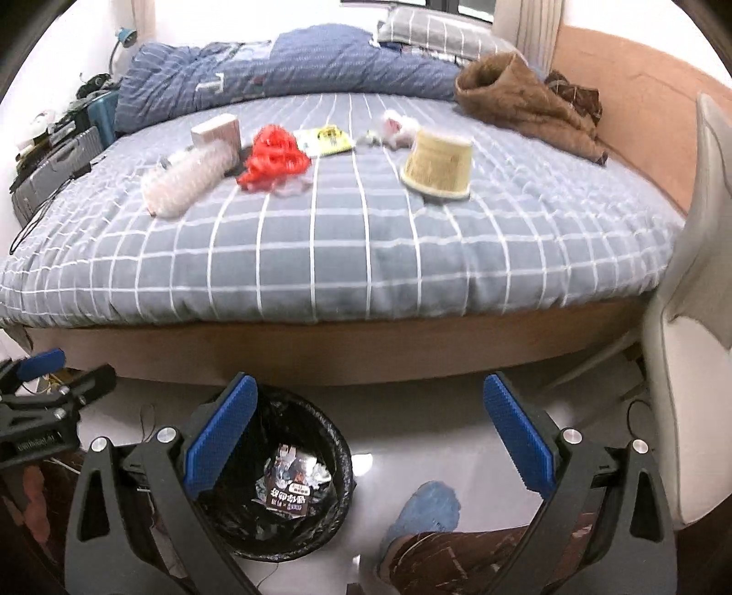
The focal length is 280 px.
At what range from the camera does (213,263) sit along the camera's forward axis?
0.759 ft

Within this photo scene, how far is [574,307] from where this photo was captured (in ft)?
1.100

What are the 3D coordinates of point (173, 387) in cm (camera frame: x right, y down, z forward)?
(-56.9, 25.4, 62.9)

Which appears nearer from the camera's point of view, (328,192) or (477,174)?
(328,192)

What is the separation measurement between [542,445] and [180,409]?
821 mm

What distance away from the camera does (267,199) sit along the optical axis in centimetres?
26.6

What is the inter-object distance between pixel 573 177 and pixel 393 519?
2.623 feet

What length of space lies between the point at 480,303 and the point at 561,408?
66.1cm

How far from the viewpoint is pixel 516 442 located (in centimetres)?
7.7

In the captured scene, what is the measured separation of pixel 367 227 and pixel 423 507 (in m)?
0.544

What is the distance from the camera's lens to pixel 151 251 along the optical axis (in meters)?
0.230

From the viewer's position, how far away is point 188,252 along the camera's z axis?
0.232 metres

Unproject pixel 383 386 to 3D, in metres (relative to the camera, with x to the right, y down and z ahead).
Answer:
(0.026, 0.224, 0.690)

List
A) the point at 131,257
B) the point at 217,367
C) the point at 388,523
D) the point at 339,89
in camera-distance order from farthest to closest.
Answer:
the point at 339,89, the point at 388,523, the point at 217,367, the point at 131,257

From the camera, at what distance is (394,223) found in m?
0.262

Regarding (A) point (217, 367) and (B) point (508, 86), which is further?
(B) point (508, 86)

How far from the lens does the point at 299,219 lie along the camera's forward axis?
0.250 meters

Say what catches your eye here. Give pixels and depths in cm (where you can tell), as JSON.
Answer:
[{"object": "white crumpled scrap", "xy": [398, 126], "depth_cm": 37.6}, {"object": "checked bed", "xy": [366, 256], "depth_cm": 24.8}, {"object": "red bag", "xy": [275, 158], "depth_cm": 26.9}, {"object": "clear plastic bag", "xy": [183, 183]}, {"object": "small box", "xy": [217, 131], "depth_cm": 32.3}, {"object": "yellow packet", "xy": [327, 140], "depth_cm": 39.4}]
